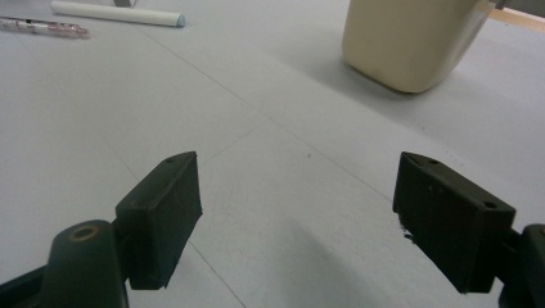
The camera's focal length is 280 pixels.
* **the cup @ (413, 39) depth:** 183 millimetres
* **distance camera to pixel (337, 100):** 215 millimetres
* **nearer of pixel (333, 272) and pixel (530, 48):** pixel (333, 272)
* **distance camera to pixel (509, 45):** 278 millimetres
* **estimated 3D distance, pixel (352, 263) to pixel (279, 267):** 36 millimetres
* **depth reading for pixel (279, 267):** 133 millimetres
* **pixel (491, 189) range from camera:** 165 millimetres
